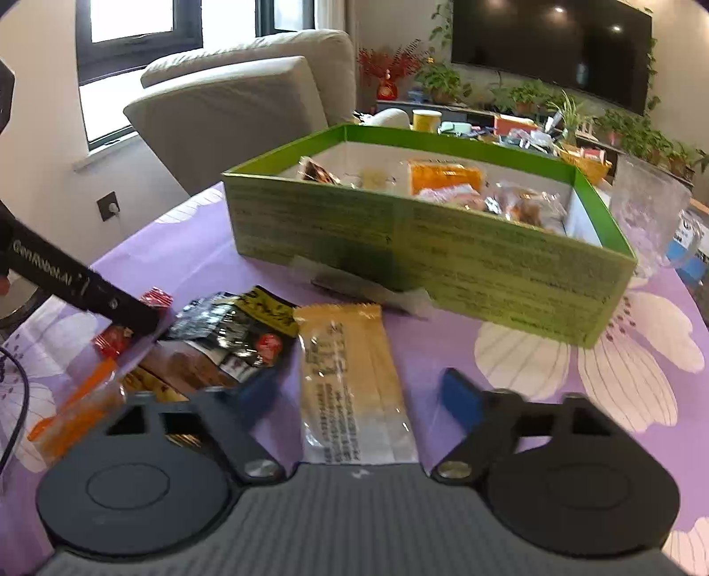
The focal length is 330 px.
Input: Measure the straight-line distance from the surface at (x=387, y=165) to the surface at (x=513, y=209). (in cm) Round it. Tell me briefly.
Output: Straight-line distance, the surface at (x=387, y=165) to the surface at (x=513, y=209): 21 cm.
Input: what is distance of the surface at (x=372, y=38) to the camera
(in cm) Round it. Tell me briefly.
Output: The camera sees the surface at (x=372, y=38) at a depth of 197 cm.
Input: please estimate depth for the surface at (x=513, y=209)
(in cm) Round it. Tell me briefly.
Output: The distance from the camera to the surface at (x=513, y=209) is 19 cm.
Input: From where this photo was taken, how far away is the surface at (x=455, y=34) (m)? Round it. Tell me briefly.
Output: The camera sees the surface at (x=455, y=34) at a depth of 1.75 m.
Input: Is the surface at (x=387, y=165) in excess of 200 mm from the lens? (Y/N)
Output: Y
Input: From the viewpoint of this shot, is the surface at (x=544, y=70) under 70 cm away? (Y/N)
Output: N
